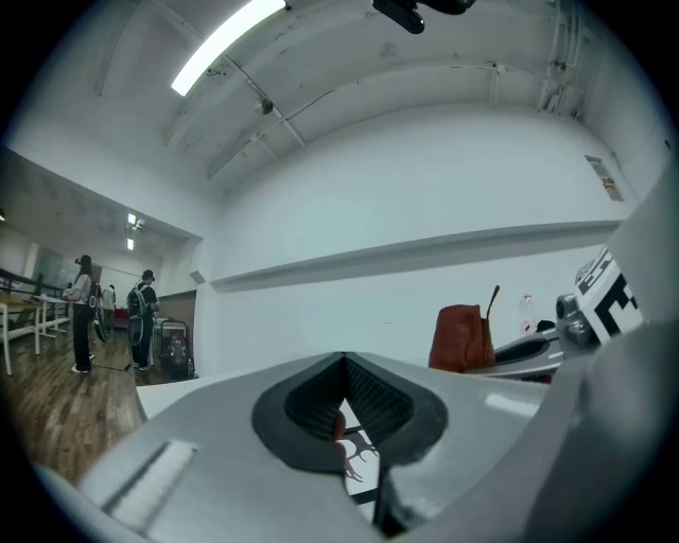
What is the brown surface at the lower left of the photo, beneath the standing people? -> A wood-patterned floor
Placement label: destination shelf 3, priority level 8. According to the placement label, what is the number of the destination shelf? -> Shelf 3
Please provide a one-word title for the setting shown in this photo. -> Workroom
Does the point at [459, 337] or the spot at [223, 207] sit farther from the camera? -> spot at [223, 207]
What is the distance between the camera and the spot at [456, 276] (m)? Round it. -> 0.9
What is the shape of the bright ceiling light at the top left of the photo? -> A long, narrow strip
